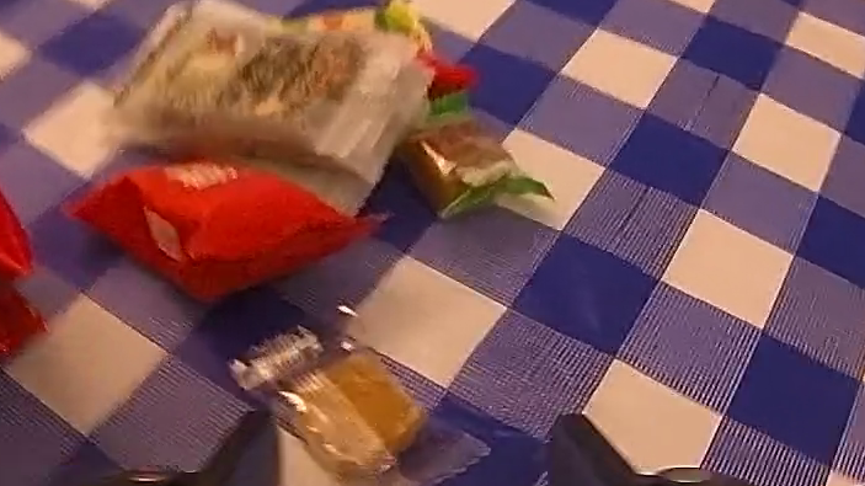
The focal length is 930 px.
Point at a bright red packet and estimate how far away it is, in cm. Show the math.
Location: (213, 225)
Edges: (189, 293), (243, 166)
Apparent span = √((243 − 189)² + (293 − 166)²) = 138 px
Real span ≈ 3.0 cm
Depth = focal length × real span / apparent span = 930 × 3.0 / 138 = 20.2 cm
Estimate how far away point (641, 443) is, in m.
0.191
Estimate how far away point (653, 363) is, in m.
0.205
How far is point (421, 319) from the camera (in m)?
0.211
